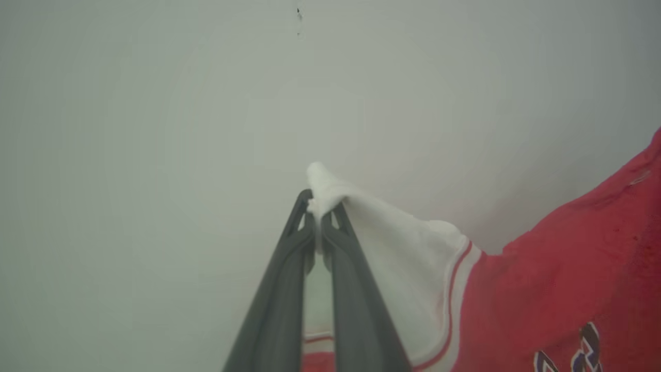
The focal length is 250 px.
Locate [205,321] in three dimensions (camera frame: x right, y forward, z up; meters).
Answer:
(-0.145, 0.285, -0.166)

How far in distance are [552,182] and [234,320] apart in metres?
0.450

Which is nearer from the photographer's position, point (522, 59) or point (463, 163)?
point (463, 163)

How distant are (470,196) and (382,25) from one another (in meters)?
0.244

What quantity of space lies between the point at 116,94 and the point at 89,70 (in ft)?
0.115

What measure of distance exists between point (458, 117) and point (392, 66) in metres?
0.108

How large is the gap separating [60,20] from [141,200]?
193 mm

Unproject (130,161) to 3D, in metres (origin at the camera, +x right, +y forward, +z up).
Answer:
(-0.219, 0.268, 0.017)

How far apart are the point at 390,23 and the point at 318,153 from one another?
19.4 centimetres

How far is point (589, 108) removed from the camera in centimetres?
33.7

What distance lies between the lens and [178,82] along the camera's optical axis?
0.271 metres

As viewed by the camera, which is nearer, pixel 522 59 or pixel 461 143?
pixel 461 143

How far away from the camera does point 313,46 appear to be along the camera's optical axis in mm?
302

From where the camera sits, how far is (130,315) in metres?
0.270

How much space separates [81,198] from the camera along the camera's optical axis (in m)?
0.253

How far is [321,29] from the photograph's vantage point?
29.9cm

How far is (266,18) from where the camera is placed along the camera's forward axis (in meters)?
0.281

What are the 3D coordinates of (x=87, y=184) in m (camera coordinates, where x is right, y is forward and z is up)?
(-0.259, 0.255, -0.007)

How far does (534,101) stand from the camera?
32.9cm

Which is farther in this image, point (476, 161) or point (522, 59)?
point (522, 59)

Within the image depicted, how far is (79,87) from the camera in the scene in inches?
9.70
